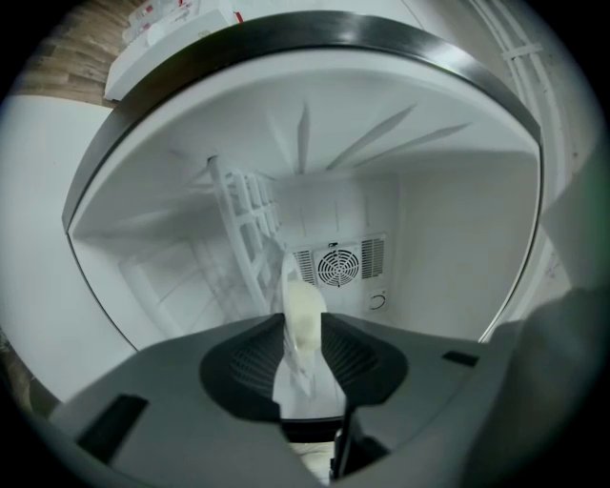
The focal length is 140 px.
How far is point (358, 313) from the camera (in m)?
0.32
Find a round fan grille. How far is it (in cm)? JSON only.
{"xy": [337, 268], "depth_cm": 26.2}
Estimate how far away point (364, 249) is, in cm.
26.1
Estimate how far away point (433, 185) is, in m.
0.15
